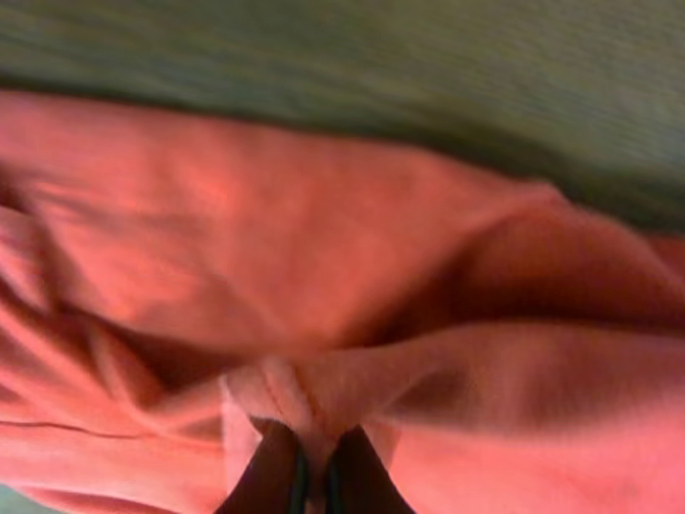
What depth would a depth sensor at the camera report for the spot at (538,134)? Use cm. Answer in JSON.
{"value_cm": 12.5}
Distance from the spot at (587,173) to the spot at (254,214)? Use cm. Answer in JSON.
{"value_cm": 9.0}
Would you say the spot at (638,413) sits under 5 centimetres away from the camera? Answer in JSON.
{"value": false}
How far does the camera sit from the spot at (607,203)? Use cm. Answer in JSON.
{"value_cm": 12.5}
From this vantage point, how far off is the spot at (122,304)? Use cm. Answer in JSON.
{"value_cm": 13.5}
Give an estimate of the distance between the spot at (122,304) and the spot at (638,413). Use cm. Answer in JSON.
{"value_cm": 14.0}
